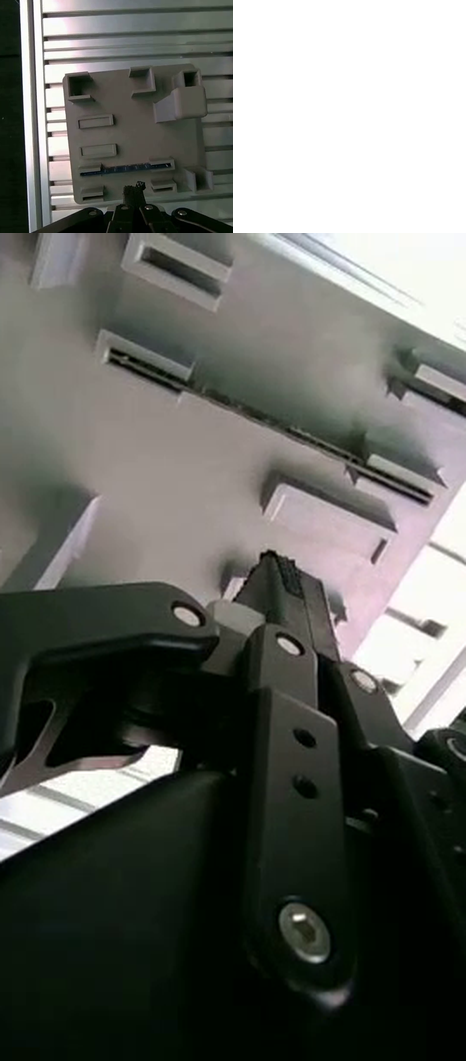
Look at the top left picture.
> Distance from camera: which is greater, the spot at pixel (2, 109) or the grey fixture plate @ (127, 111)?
spot at pixel (2, 109)
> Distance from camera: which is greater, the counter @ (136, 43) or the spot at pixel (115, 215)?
counter @ (136, 43)
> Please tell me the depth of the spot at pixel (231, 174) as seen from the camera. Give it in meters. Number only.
0.312
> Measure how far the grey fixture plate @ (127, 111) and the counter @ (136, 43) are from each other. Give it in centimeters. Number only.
11.6
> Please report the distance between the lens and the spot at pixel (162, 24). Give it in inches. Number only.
12.7
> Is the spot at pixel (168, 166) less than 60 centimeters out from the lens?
yes
